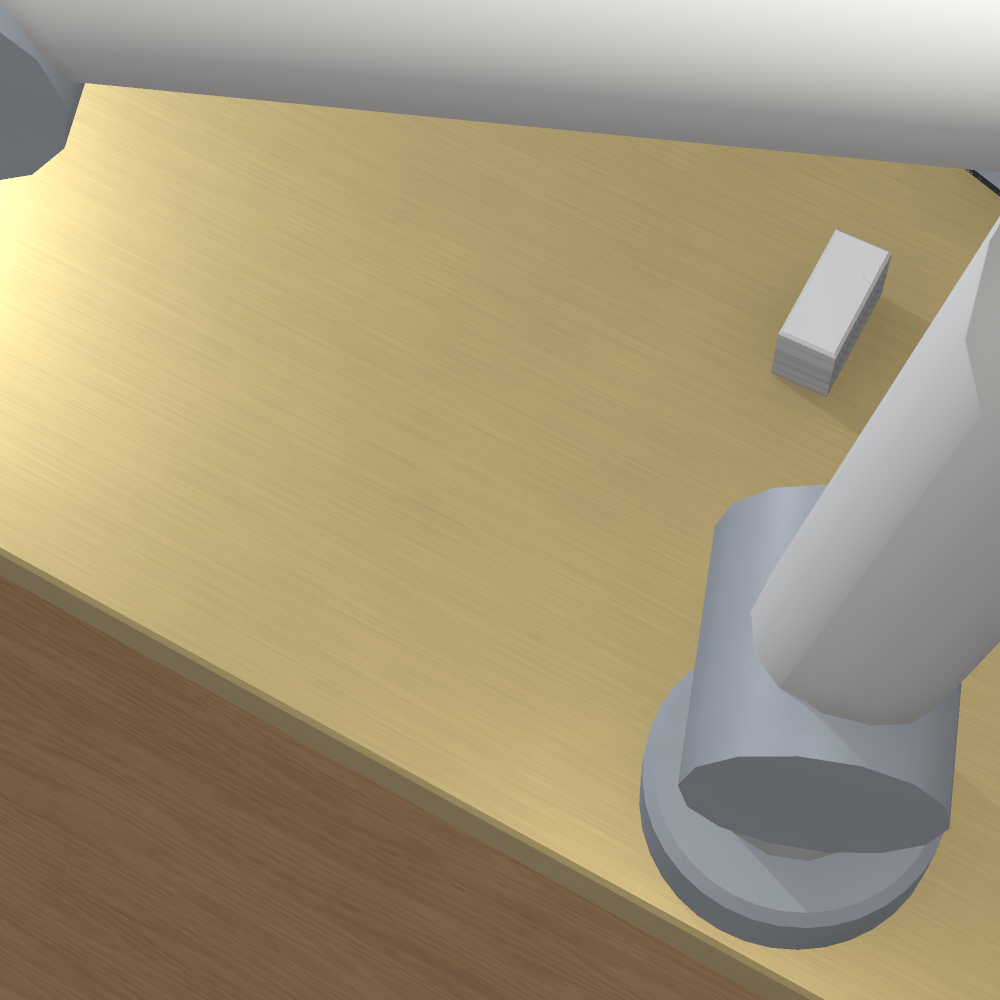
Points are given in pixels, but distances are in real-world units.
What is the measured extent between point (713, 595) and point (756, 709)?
0.052m

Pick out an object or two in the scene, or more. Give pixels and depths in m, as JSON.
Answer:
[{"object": "block", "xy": [830, 313], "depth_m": 0.839}]

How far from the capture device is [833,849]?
68.4cm

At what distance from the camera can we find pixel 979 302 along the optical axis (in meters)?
0.467

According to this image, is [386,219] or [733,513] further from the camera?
[386,219]

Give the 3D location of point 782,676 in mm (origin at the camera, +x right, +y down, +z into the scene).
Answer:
(80, 50, 627)

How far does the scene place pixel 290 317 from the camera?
34.63 inches

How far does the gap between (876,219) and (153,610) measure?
330 millimetres

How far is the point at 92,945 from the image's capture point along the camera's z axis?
4.976 ft

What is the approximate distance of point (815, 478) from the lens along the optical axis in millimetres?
843

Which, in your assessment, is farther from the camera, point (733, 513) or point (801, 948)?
point (801, 948)

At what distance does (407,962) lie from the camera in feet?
4.946

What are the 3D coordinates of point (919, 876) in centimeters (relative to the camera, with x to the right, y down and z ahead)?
(14.1, 12.6, 74.2)

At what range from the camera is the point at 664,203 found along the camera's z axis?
0.901m

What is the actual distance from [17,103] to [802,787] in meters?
0.292

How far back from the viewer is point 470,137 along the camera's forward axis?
3.010 ft

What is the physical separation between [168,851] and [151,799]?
0.041m

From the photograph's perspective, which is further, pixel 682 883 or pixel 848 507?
pixel 682 883
